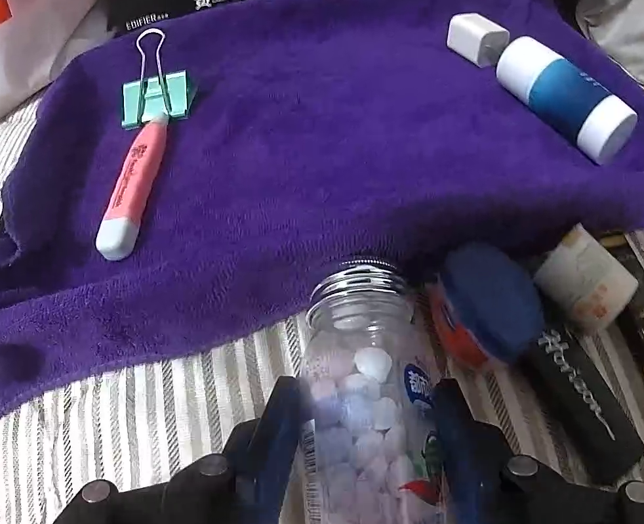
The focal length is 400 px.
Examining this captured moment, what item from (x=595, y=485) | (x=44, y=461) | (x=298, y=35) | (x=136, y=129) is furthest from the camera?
(x=298, y=35)

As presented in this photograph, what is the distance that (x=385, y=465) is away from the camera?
3.28 inches

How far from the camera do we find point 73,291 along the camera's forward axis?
111mm

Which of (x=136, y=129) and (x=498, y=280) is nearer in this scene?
(x=498, y=280)

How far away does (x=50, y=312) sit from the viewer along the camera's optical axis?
10.9cm

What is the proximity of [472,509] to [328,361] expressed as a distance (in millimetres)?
53

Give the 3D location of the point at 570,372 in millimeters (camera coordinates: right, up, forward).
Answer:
(80, -35, 109)

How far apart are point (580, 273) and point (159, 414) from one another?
151 millimetres

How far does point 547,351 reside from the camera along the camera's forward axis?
0.376 feet

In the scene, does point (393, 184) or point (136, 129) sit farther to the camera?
point (136, 129)

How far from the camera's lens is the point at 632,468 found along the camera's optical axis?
3.75 inches

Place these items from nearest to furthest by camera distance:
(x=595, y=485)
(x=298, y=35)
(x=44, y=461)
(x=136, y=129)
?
(x=595, y=485), (x=44, y=461), (x=136, y=129), (x=298, y=35)

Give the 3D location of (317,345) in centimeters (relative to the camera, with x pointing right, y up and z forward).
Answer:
(-0.1, -2.3, 11.1)

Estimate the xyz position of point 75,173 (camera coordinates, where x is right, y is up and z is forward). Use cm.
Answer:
(-13.5, 4.9, 18.6)

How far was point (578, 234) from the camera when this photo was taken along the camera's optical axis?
11.7 cm

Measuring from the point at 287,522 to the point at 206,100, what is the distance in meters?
0.210

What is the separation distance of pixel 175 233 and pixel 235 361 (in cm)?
6.2

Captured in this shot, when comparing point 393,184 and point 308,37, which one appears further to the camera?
point 308,37

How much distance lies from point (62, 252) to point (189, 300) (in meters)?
0.091

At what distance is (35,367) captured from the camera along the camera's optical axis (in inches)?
4.83

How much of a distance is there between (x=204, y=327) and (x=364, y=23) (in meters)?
0.225

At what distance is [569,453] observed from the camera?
104mm

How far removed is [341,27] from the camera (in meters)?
0.239
